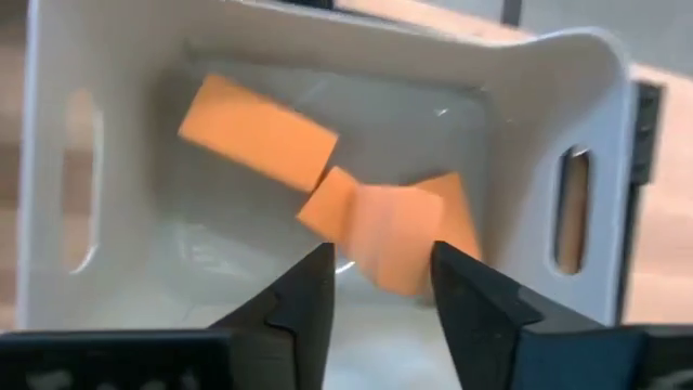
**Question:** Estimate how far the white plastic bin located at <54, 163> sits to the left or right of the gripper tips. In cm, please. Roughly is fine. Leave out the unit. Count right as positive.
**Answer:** -10

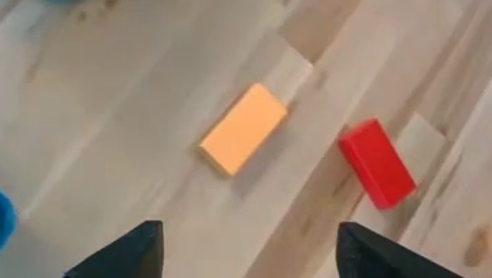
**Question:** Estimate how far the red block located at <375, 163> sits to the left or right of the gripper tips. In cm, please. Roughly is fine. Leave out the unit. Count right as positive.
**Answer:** +10

